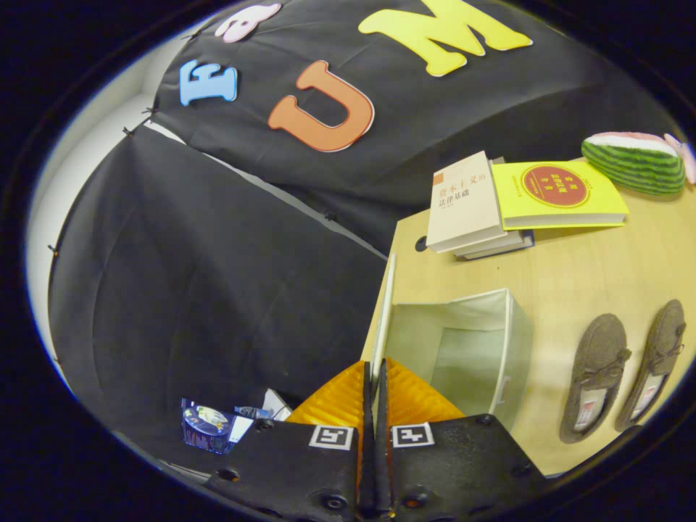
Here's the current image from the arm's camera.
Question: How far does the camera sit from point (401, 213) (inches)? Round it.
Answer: 33 inches

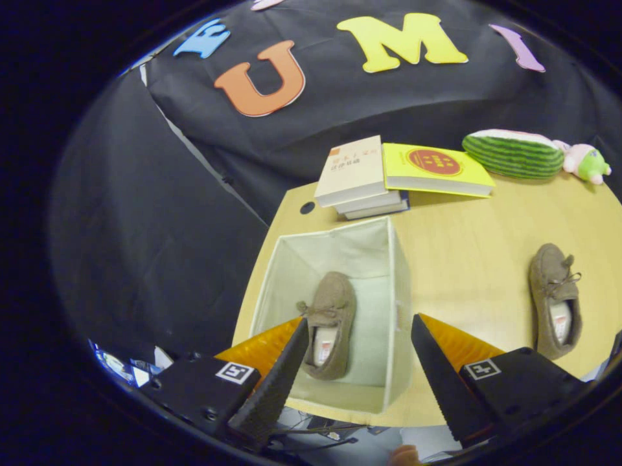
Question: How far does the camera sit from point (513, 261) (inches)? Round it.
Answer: 9 inches

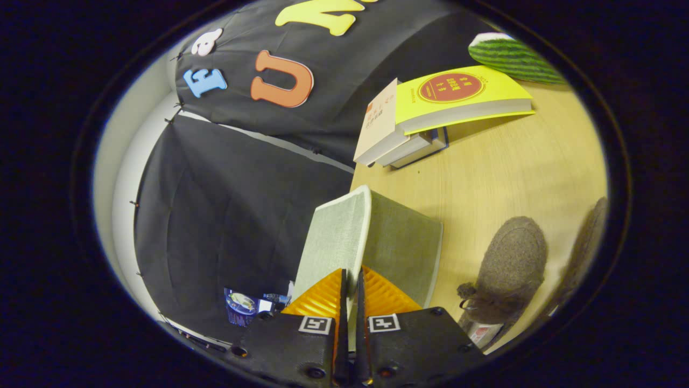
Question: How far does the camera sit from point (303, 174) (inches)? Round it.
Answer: 38 inches

